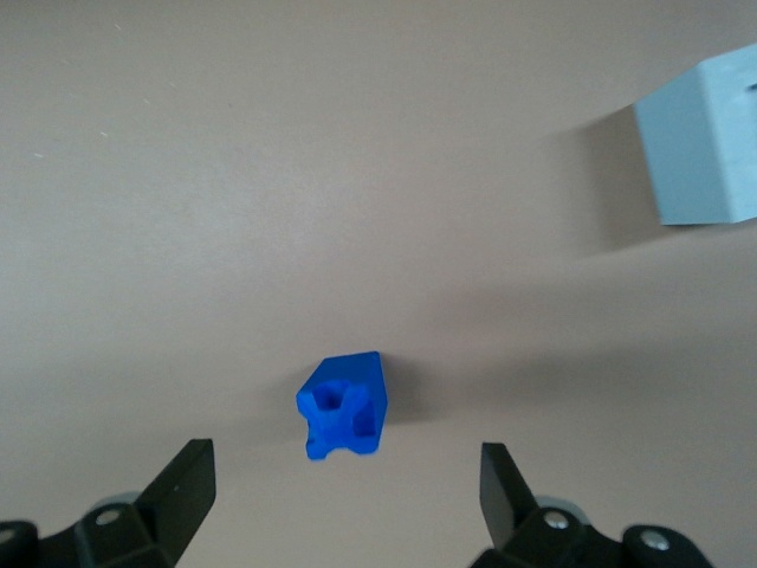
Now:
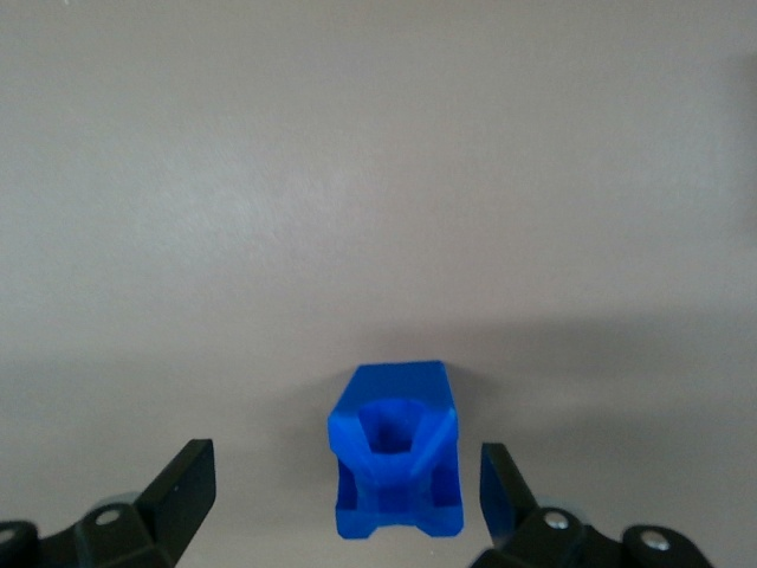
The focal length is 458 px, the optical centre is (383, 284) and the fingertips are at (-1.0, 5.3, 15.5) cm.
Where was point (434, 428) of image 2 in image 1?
[355, 395]
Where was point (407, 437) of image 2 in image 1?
[343, 401]
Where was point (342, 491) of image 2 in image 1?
[307, 434]
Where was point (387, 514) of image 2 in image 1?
[330, 442]
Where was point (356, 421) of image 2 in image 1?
[310, 394]
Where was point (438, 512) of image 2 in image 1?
[361, 440]
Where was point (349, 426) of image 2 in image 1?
[307, 398]
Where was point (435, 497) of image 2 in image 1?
[358, 431]
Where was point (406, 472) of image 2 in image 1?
[339, 420]
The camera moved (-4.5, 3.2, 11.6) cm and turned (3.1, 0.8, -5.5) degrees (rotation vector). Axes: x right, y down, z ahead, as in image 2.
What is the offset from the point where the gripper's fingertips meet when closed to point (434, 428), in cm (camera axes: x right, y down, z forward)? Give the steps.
In image 1: (355, 395)
Lens distortion: small
Corrected for the turn = (355, 395) rotated by (-3.1, -0.8, 5.5) degrees = (336, 418)
Shift in x = 336 - 434 = -98 px
Pixels from centre = 336 - 383 = -47 px
Depth = (focal length * move right - pixels from centre * move ahead) / shift = (458 * (-4.5) - (-47) * 11.6) / (-98) = (-2061 - (-545.2)) / (-98) = -1515.8 / (-98) = 15.5 cm
Right of the camera = (x - centre x) * depth / focal length = (434 - 383) * 15.5 / 458 = 1.7 cm
Down from the camera = (y - centre y) * depth / focal length = (428 - 284) * 15.5 / 458 = 4.9 cm
From the fingertips = (right, down, depth) - fingertips = (1.7, 4.9, 15.5) - (-1.0, 5.3, 15.5) = (2.7, -0.4, 0.0) cm
Between the fingers? maybe
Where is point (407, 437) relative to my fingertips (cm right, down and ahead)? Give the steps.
In image 1: (343, 401)
Lens distortion: small
Corrected for the turn = (343, 401) rotated by (-3.1, -0.8, 5.5) degrees = (323, 423)
Shift in x = 323 - 407 = -84 px
Pixels from centre = 323 - 383 = -60 px
Depth = (focal length * move right - pixels from centre * move ahead) / shift = (458 * (-4.5) - (-60) * 11.6) / (-84) = (-2061 - (-696)) / (-84) = -1365 / (-84) = 16.2 cm
Right of the camera = (x - centre x) * depth / focal length = (407 - 383) * 16.2 / 458 = 0.8 cm
Down from the camera = (y - centre y) * depth / focal length = (437 - 284) * 16.2 / 458 = 5.4 cm
From the fingertips = (right, down, depth) - fingertips = (0.8, 5.4, 16.2) - (-1.0, 5.3, 15.5) = (1.8, 0.1, 0.7) cm
Between the fingers? maybe
